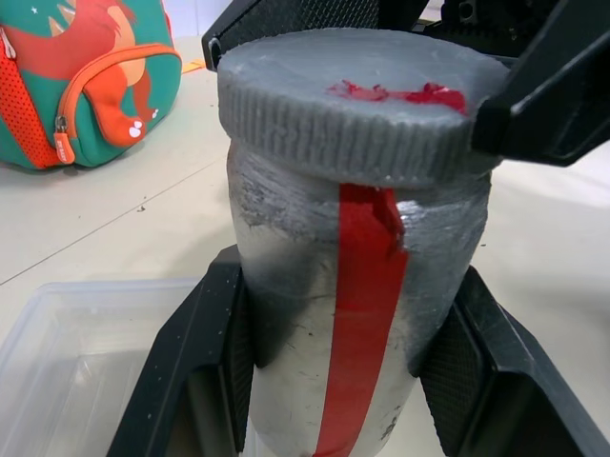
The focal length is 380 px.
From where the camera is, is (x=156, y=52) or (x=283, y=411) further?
(x=156, y=52)

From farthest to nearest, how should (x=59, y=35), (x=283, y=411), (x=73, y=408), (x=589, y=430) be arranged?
(x=59, y=35)
(x=73, y=408)
(x=283, y=411)
(x=589, y=430)

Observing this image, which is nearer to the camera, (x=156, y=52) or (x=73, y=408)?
(x=73, y=408)

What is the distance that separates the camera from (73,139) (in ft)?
0.992

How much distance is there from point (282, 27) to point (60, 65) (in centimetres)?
29.2

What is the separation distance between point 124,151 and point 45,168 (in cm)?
7.5

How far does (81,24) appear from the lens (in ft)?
0.934

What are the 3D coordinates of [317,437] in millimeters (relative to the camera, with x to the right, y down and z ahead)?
(3, 45, 80)

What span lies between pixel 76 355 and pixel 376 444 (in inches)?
6.85

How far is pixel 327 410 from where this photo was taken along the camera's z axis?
2.92 inches

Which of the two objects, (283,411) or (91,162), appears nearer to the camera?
(283,411)

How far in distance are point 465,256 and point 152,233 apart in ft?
0.874

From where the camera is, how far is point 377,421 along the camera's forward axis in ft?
0.263

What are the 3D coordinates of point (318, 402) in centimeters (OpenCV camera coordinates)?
(0.3, 3.4, 7.3)

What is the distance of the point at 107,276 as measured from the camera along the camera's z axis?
247 mm

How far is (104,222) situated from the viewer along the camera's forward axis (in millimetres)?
295

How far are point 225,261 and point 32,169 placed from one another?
376 mm

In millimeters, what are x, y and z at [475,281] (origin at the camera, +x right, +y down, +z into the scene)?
(33, 10, 72)

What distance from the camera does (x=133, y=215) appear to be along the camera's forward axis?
0.303m

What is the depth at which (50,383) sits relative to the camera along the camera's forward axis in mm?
182

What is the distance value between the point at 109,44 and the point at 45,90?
0.063 m

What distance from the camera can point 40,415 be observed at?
0.169 metres

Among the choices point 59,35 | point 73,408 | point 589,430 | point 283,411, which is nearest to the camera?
point 589,430
